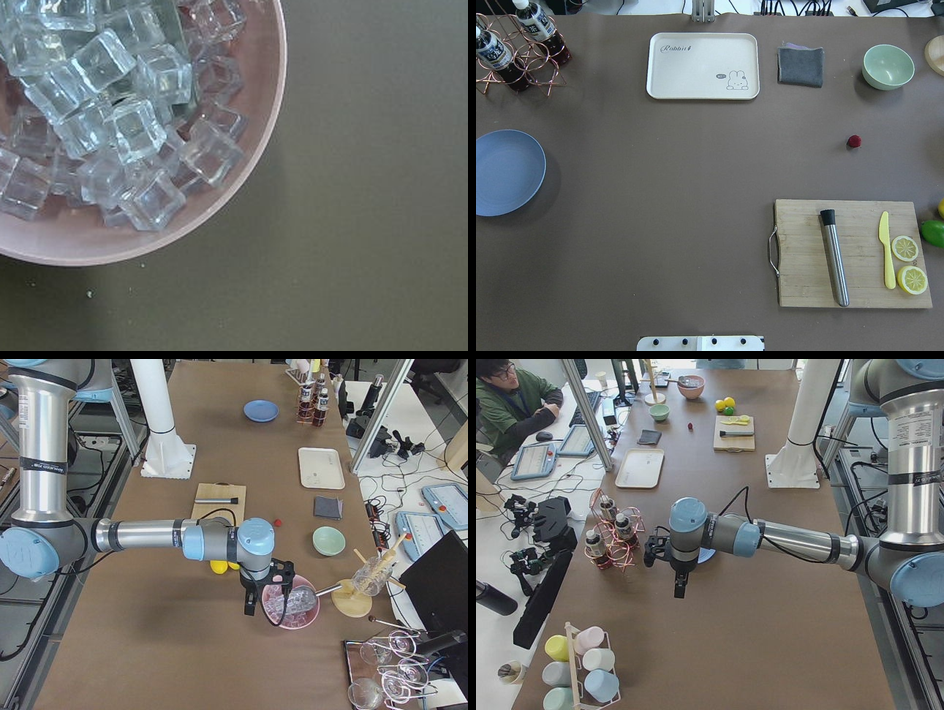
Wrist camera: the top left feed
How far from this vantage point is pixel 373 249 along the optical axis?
1.248 ft

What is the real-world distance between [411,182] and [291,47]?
11.5 cm

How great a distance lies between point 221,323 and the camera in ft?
1.225

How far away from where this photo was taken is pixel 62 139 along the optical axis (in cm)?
28.5

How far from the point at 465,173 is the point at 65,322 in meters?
0.270

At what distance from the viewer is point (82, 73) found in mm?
278

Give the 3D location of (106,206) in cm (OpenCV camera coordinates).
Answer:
(-6.5, 1.6, 29.8)

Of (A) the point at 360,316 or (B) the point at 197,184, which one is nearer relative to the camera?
(B) the point at 197,184

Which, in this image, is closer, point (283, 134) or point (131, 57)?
point (131, 57)

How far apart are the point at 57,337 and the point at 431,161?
260 millimetres

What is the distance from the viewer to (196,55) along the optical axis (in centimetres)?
31.8

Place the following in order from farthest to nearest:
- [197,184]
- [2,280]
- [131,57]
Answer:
[2,280]
[197,184]
[131,57]

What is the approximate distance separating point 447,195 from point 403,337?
0.095 meters

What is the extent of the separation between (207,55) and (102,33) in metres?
0.068

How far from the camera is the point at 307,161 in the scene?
0.376 meters

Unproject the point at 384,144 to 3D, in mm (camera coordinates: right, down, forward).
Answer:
(96, -20, 380)

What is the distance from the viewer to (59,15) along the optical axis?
10.86 inches

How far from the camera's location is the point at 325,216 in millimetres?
377

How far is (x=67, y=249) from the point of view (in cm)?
28.2

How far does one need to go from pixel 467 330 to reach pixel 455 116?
0.450ft

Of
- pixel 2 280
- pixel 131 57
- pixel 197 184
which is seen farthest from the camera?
pixel 2 280

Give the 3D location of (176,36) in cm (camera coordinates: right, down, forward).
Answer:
(-2.8, -6.8, 28.1)

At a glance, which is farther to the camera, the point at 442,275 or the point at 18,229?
the point at 442,275
